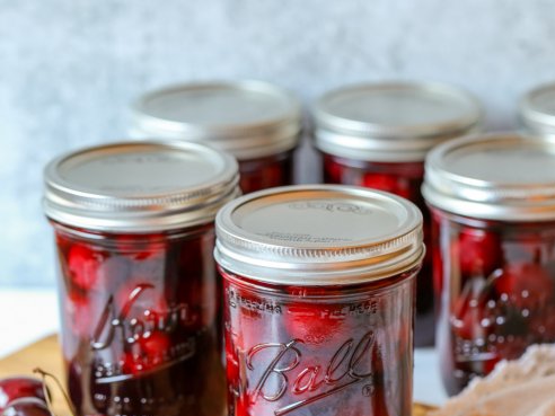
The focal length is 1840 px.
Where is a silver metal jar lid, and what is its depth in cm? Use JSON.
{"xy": [319, 235], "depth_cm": 76.2}
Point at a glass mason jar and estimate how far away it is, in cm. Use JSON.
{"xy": [319, 341], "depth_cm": 74.9}
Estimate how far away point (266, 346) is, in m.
0.76
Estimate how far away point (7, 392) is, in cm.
86.2
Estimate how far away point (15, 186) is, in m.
1.06
